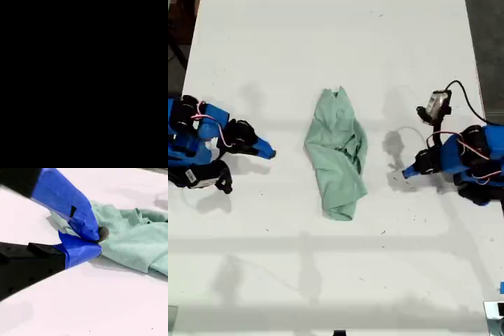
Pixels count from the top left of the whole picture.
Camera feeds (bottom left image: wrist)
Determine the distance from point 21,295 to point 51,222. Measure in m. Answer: roughly 0.156 metres
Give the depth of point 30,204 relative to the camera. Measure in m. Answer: Maybe 0.392 metres.
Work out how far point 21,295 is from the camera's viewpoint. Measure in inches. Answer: 8.3 inches from the camera.
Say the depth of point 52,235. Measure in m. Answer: Maybe 0.300 metres.
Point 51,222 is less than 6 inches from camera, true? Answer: no
